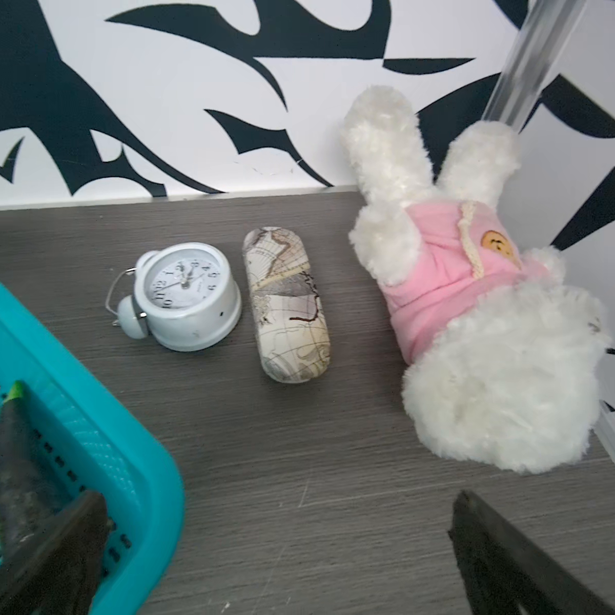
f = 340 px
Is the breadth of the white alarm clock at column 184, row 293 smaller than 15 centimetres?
yes
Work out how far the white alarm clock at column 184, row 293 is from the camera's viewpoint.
29.2 centimetres
